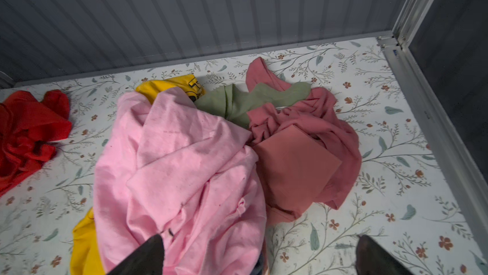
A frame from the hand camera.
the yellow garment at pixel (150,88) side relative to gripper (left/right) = left
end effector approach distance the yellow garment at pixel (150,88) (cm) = 27.4
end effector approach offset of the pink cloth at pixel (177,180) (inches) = 5.0
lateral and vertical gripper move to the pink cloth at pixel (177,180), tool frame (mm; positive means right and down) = (-99, 65)
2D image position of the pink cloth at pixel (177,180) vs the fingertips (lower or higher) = higher
